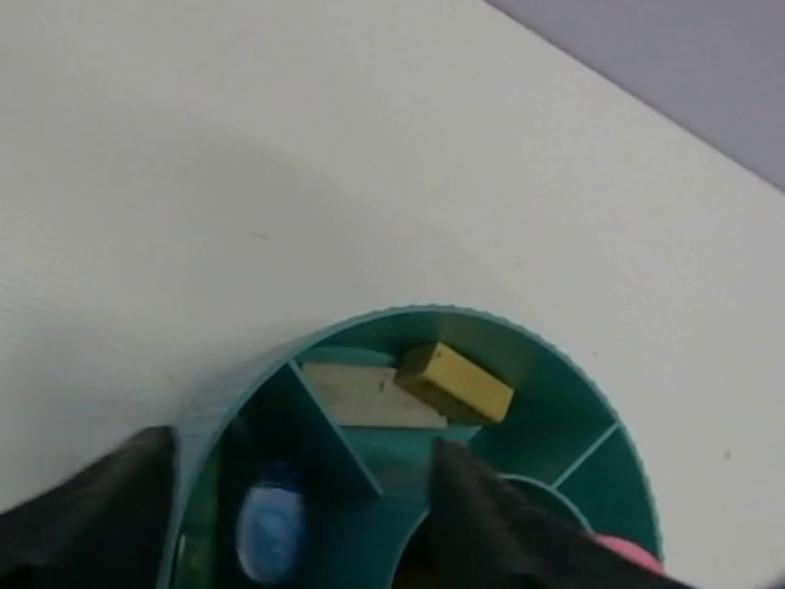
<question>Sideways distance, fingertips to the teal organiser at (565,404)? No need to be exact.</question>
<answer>8 cm right</answer>
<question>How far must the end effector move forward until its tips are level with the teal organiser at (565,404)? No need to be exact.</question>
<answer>6 cm</answer>
